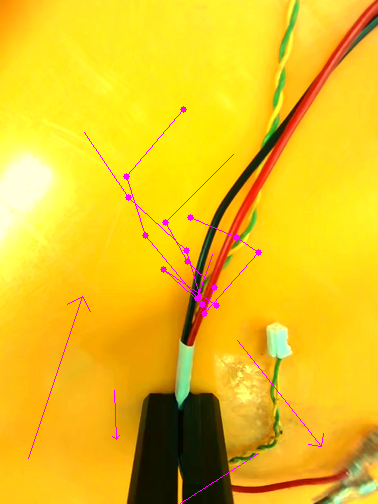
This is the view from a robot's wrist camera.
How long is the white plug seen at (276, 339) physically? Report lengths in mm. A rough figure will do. 10 millimetres.
